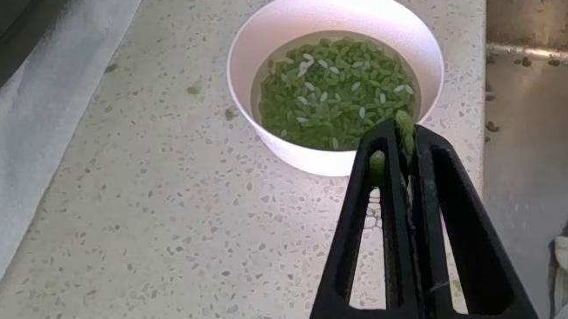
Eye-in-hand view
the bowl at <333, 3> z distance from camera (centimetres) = 31.6
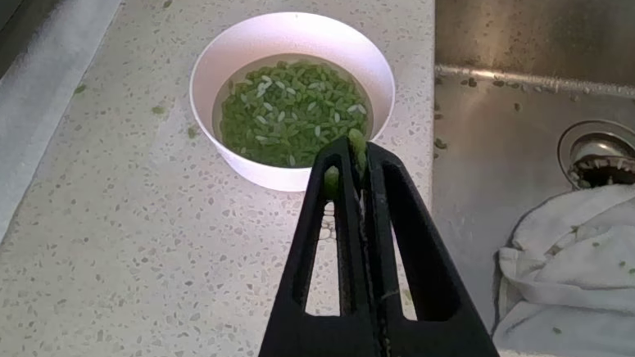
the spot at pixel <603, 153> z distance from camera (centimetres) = 57.7
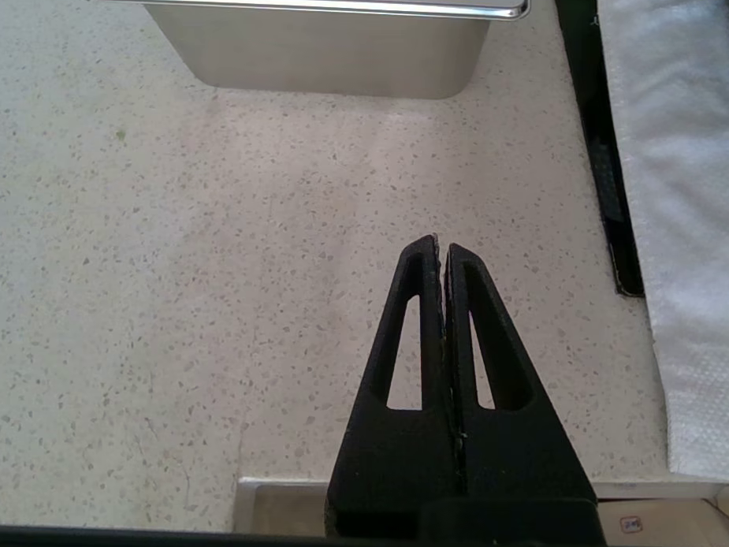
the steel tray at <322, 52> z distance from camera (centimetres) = 33.0
